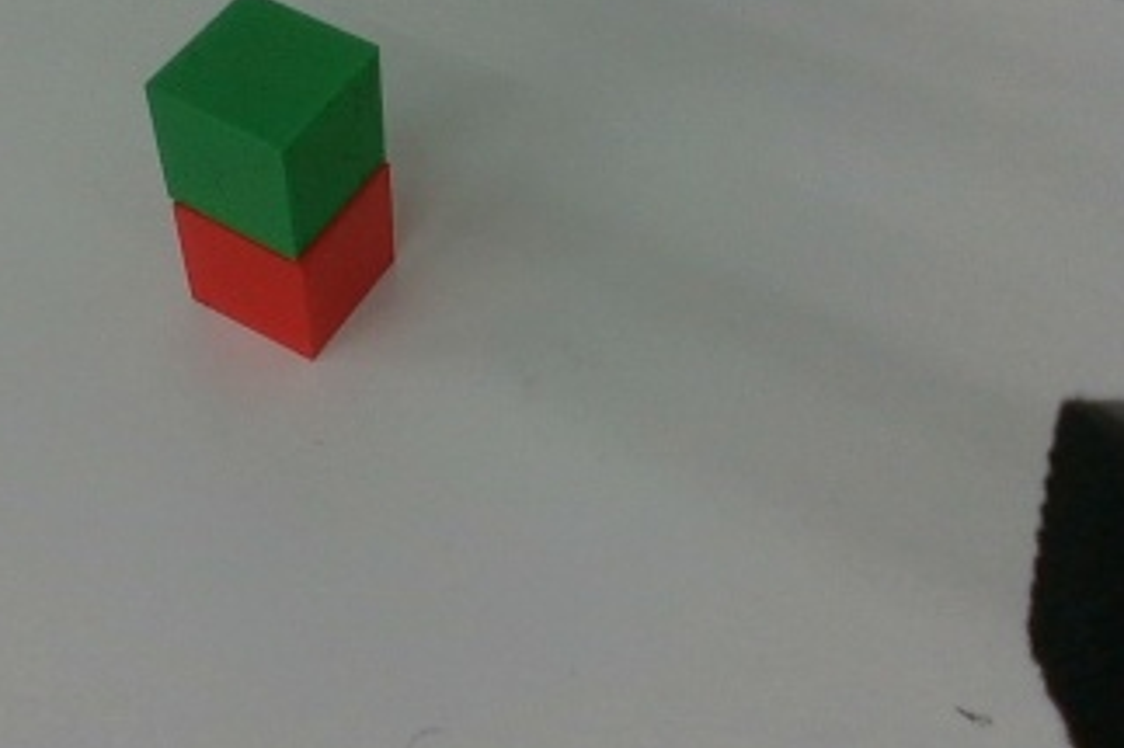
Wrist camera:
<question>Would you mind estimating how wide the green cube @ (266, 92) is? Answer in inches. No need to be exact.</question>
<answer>That'd be about 3 in.</answer>
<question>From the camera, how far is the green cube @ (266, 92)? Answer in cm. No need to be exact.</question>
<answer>Depth: 45 cm.</answer>
